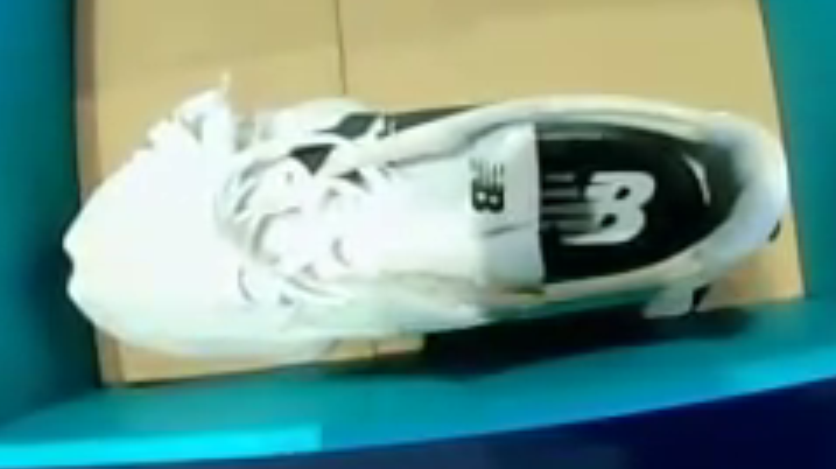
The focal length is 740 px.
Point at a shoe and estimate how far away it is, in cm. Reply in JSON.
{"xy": [299, 229], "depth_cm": 25.0}
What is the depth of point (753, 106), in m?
0.339
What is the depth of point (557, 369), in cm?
24.3
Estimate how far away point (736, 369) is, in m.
0.205
